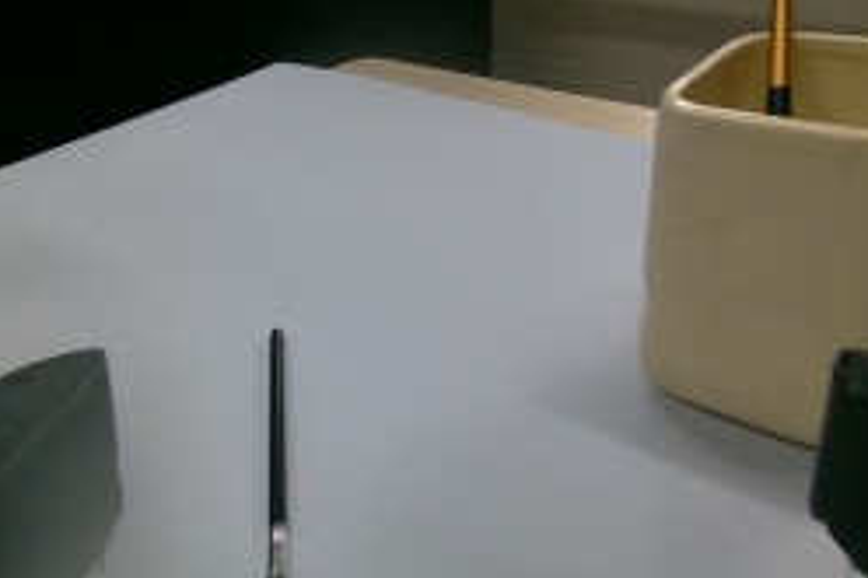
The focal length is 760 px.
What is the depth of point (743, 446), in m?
0.254
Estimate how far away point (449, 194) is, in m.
0.435
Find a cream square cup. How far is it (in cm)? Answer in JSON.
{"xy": [810, 218], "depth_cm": 20.2}
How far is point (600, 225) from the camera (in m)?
0.385
